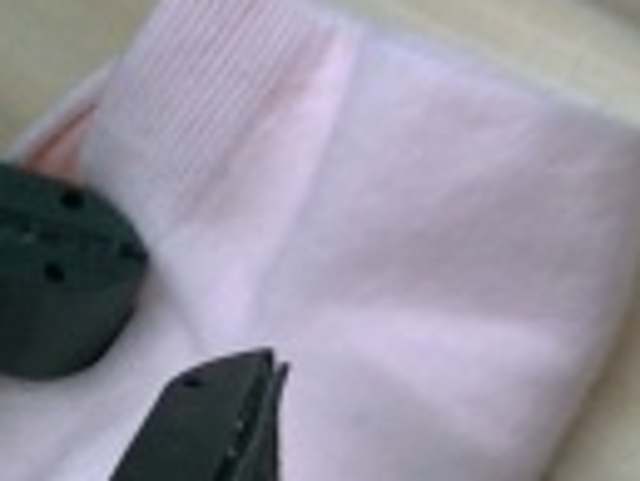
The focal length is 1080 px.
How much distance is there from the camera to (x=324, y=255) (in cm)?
11.8

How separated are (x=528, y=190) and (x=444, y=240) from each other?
0.034 feet

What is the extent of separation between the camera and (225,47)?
0.14 m

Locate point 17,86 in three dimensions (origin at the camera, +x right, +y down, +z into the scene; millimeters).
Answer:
(-54, -27, 204)

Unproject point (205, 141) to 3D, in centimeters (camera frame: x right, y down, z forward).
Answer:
(-1.5, -1.3, 14.6)

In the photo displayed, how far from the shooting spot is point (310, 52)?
0.464 feet

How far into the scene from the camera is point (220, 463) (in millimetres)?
74

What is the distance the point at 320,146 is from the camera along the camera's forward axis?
138mm

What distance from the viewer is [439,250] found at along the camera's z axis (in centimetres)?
10.8

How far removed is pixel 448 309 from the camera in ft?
0.38

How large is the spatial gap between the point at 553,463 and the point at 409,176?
0.04m

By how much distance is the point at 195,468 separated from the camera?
0.242ft

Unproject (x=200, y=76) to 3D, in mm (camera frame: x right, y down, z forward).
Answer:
(-15, -21, 145)

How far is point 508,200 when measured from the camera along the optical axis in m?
0.10
